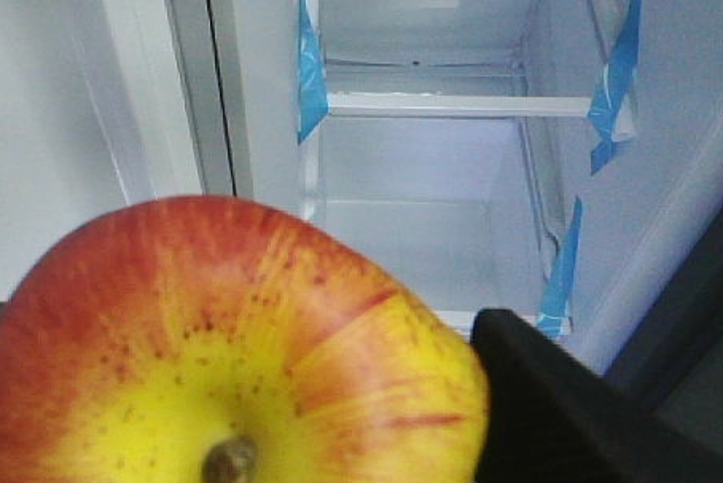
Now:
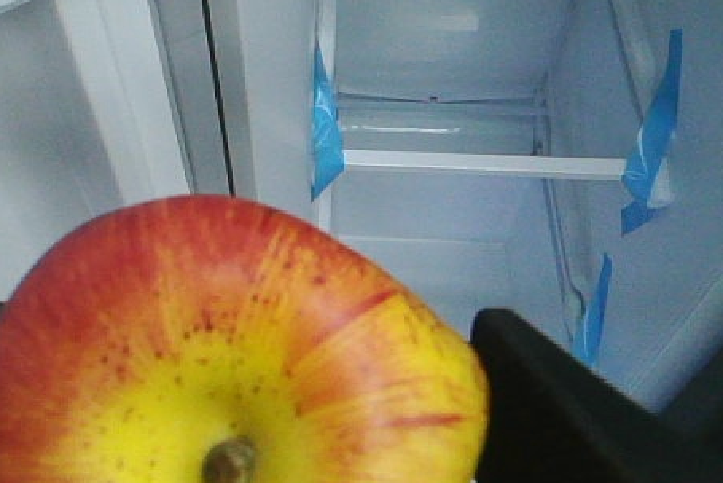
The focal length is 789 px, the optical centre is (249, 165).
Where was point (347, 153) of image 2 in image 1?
[332, 97]
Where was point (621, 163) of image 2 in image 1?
[587, 101]
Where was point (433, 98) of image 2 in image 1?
[415, 62]
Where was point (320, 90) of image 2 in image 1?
[305, 37]
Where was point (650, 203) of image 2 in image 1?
[614, 137]
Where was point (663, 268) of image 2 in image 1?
[627, 200]
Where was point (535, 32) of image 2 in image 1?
out of view
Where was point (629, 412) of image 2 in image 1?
on the gripper
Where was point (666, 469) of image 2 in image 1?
on the gripper
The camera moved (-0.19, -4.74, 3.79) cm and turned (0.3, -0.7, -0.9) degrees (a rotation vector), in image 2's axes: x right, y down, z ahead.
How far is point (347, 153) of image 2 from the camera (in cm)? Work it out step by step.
In image 1: (332, 97)
Lens distortion: small
Corrected for the turn = (332, 97) rotated by (-0.3, 0.7, 0.9) degrees = (343, 102)
Disparity in y = 102 - 153 = -51 px
Pixels from centre = 102 - 165 = -63 px
Depth = (focal length * move down - pixels from centre * move ahead) / disparity = (789 * (-4.74) - (-63) * 3.79) / (-51) = (-3739.86 - (-238.77)) / (-51) = -3501.09 / (-51) = 68.6 cm
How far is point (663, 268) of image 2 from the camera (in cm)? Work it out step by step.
In image 1: (627, 200)
Lens distortion: small
Corrected for the turn = (627, 200) rotated by (-0.3, 0.7, 0.9) degrees = (638, 210)
Disparity in y = 210 - 268 = -58 px
Pixels from centre = 210 - 165 = 45 px
Depth = (focal length * move down - pixels from centre * move ahead) / disparity = (789 * (-4.74) - 45 * 3.79) / (-58) = (-3739.86 - 170.55) / (-58) = -3910.41 / (-58) = 67.4 cm
